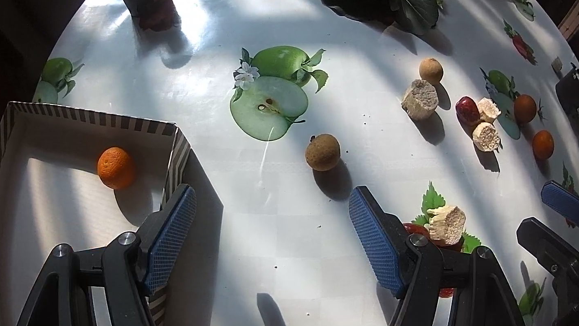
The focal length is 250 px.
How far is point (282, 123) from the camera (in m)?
0.189
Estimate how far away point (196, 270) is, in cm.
14.6
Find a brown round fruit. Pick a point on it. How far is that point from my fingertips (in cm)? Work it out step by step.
Where the fingertips would meet: pixel (271, 193), depth ≈ 13.1 cm
Brown round fruit: pixel (322, 152), depth ≈ 15.7 cm
Forward = object depth - fingertip depth = 15.7 - 13.1 = 2.6 cm
Right of the fingertips ≈ 3.2 cm
Down from the fingertips ≈ -1.9 cm
Straight-line distance = √(forward² + right² + down²) = √(2.6² + 3.2² + (-1.9)²) = 4.5 cm
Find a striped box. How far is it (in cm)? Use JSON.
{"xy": [91, 122], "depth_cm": 16.3}
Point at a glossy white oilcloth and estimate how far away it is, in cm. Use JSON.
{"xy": [275, 253], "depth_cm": 15.0}
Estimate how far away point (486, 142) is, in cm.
15.9
